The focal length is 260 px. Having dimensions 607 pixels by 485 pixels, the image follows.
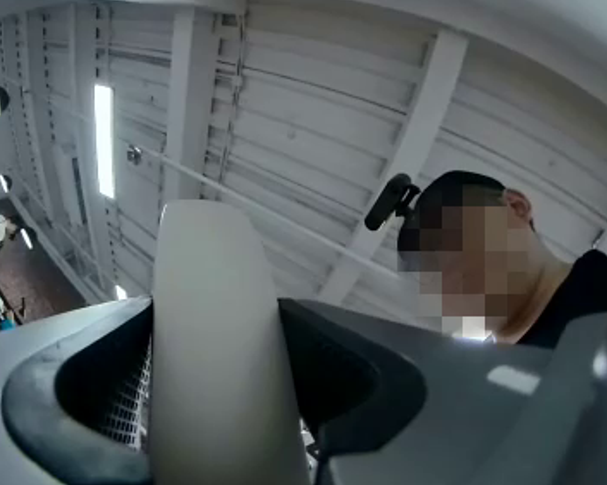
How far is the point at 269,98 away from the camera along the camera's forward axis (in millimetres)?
1772

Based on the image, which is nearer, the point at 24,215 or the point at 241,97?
the point at 241,97

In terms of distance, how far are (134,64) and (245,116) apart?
1.44m

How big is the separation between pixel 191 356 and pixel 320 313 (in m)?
0.04

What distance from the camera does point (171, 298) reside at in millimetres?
88

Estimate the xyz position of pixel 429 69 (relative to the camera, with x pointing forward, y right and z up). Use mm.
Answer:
(1207, 729, 846)

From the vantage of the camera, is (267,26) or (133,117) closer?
(267,26)

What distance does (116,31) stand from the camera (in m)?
1.65

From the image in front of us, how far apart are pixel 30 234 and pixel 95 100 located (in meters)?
4.11

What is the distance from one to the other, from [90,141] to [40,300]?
3.55m

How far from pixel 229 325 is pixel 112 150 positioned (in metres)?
2.57

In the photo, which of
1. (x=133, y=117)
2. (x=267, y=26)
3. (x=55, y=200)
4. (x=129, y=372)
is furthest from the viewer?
(x=55, y=200)

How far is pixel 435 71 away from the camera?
1.20m

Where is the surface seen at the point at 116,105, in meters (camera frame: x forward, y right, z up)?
(2.184, -2.131, 1.564)

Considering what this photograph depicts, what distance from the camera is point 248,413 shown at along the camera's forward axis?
0.257ft

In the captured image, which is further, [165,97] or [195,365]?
[165,97]

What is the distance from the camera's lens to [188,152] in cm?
193.5

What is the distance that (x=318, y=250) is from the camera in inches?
92.07

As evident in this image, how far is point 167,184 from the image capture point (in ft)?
6.86

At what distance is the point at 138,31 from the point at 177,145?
4.533 feet

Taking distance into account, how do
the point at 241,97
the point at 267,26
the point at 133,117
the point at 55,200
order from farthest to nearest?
the point at 55,200
the point at 133,117
the point at 241,97
the point at 267,26

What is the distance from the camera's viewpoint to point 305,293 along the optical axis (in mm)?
2653

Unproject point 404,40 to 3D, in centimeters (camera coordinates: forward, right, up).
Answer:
(134.5, 72.3, 116.8)
